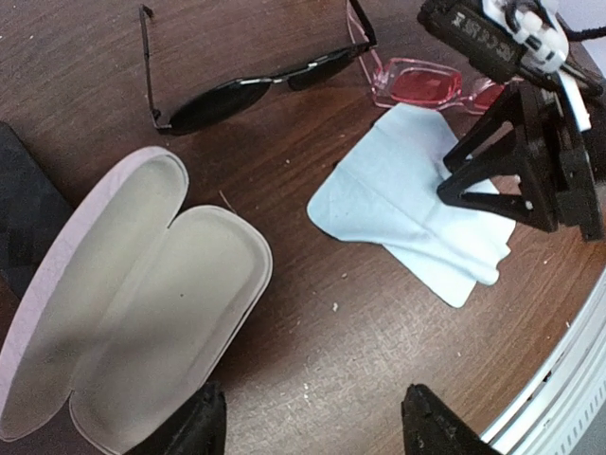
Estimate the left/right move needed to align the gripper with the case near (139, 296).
left: 9.9 cm
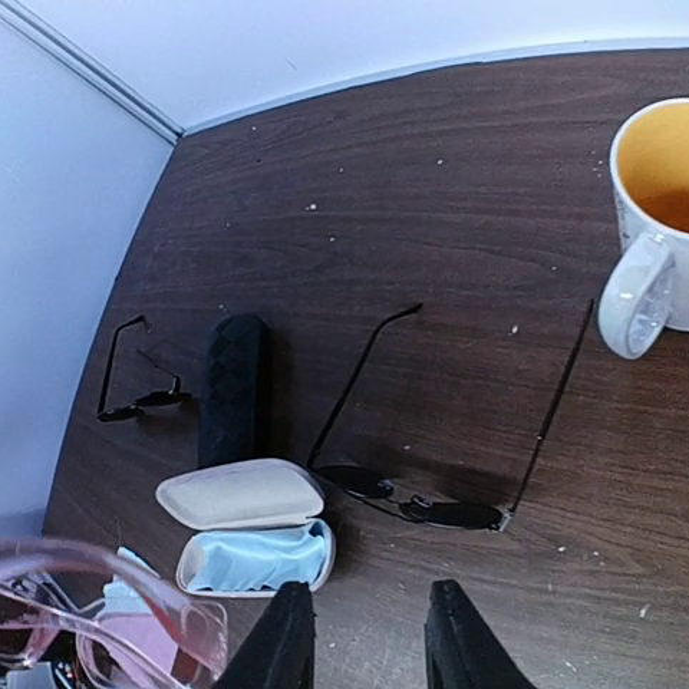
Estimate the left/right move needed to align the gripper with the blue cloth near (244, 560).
left: 9.6 cm
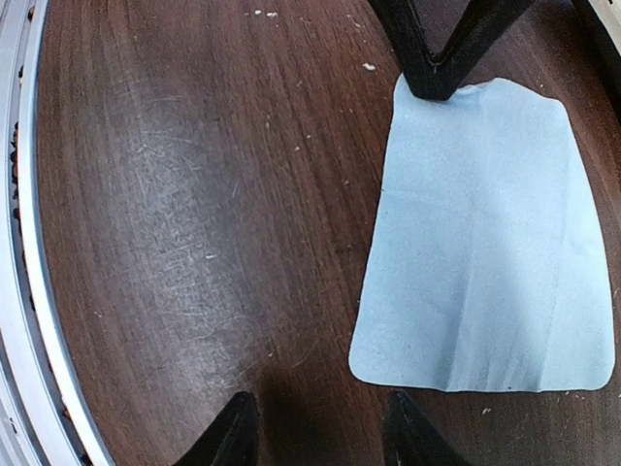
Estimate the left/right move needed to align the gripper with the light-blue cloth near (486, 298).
right: 6.5 cm
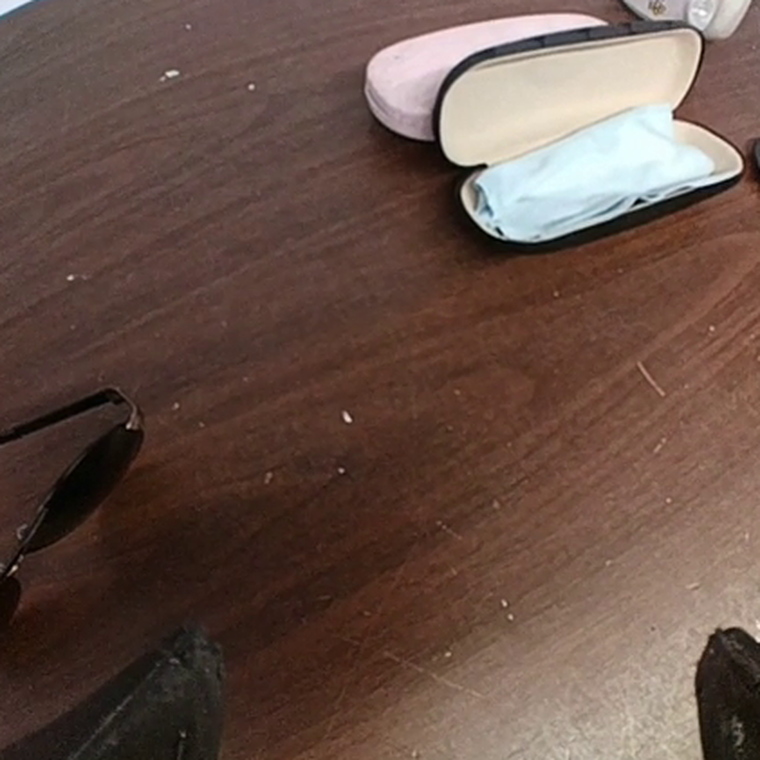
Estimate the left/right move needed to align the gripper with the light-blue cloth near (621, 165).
right: 8.1 cm
